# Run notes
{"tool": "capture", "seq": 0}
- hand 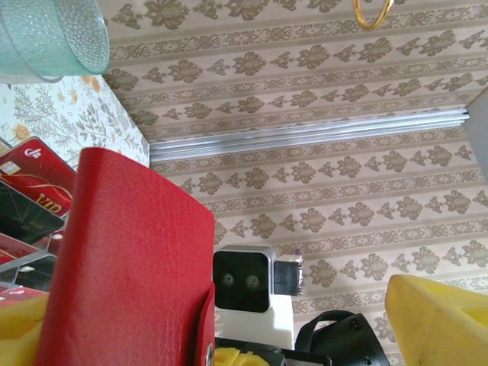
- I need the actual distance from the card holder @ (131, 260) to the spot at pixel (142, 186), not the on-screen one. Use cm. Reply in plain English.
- Estimated: 1.8 centimeters.
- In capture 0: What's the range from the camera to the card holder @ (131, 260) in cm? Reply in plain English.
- 7.0 centimeters or so.
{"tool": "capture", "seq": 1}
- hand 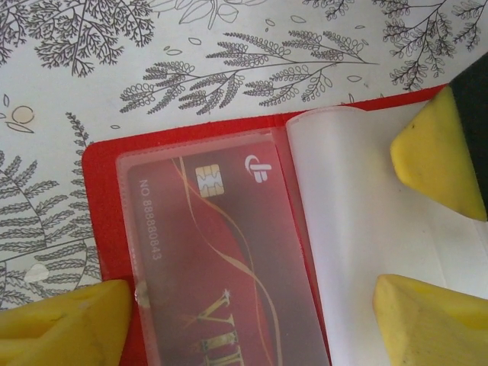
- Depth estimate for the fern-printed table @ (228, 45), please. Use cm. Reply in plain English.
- About 12.6 centimeters.
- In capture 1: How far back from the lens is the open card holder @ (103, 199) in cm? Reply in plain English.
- It's roughly 10.4 centimeters from the lens.
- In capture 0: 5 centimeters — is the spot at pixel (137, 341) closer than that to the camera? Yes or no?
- no
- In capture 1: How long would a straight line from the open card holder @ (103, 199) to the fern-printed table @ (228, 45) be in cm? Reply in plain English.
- Roughly 8.0 centimeters in a straight line.
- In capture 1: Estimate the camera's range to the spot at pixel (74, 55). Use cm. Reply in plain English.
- Estimated at 11.7 centimeters.
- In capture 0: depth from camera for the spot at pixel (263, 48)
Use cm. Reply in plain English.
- Depth: 59.1 centimeters.
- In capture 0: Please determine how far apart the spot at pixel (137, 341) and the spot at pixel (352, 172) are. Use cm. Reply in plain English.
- The distance is about 85.1 centimeters.
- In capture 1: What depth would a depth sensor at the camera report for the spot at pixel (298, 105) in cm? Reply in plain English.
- Depth: 12.4 centimeters.
